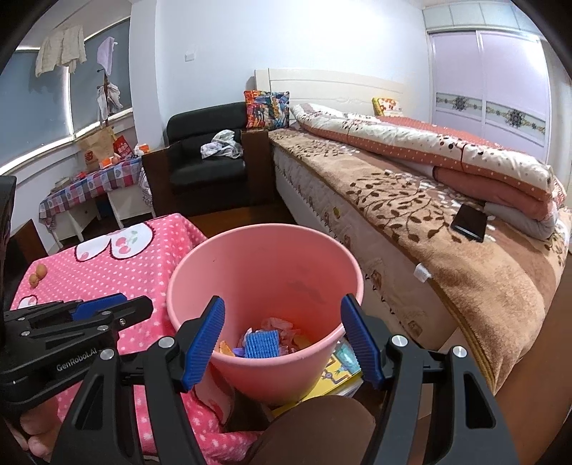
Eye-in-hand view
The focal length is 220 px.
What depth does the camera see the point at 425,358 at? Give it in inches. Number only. 2.6
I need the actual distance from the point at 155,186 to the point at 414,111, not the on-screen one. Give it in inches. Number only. 116.6
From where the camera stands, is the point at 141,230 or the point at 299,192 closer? point at 141,230
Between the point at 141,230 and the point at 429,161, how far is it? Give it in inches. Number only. 30.3
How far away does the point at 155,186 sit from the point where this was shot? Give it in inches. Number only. 52.5
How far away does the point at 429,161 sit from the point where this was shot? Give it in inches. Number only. 20.2
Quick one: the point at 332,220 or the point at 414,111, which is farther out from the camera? point at 414,111
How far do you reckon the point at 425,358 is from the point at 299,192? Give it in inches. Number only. 39.0
